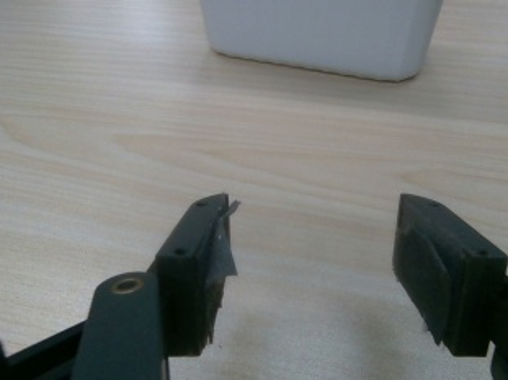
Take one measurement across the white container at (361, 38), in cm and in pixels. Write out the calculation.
True size ≈ 13.7 cm
Edges: (209, 39), (430, 39)
Size in pixels = 430 - 209 = 221 px
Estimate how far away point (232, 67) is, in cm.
23.5
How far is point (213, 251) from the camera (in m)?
0.080
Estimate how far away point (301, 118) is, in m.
0.197
